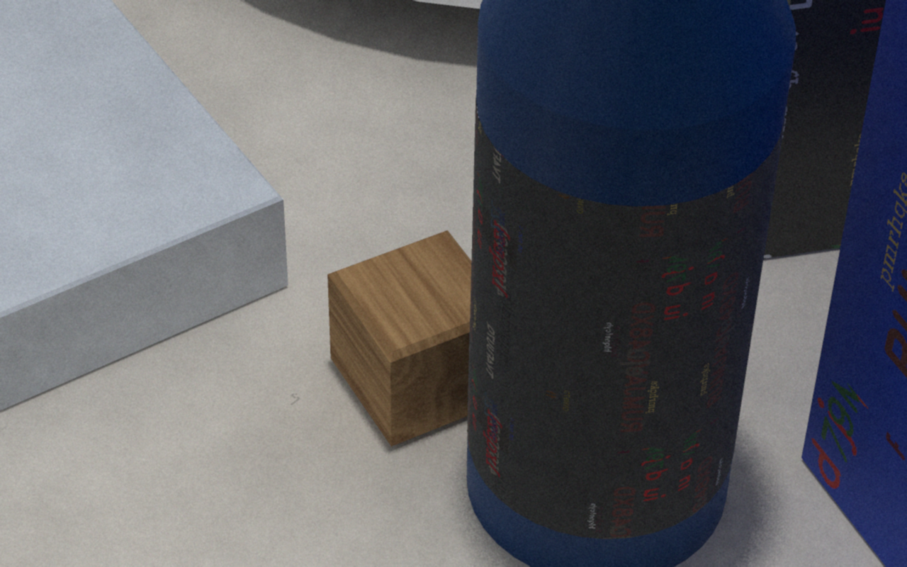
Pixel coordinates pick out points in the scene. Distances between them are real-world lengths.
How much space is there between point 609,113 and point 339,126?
19.9 cm

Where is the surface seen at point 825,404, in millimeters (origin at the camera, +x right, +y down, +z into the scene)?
(79, 25, 481)

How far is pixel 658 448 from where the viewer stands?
17.59 inches

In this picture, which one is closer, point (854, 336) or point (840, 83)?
point (854, 336)

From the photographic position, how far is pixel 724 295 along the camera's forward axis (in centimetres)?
42.4

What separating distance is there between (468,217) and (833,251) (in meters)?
0.09

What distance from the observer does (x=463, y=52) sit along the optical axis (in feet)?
1.96

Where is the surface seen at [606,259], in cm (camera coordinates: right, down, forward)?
(2.7, -0.4, 40.8)

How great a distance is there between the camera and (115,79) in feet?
1.78

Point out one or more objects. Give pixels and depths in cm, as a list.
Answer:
- block (405, 334): 48.4 cm

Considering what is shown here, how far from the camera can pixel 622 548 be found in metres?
0.47

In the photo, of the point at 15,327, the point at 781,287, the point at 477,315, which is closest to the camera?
the point at 477,315

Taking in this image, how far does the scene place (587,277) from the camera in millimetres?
413

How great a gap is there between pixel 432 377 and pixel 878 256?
0.338 ft

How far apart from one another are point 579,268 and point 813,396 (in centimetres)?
9.4

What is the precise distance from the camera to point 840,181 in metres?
0.53

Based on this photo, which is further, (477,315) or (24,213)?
(24,213)

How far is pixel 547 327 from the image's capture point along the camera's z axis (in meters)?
0.43
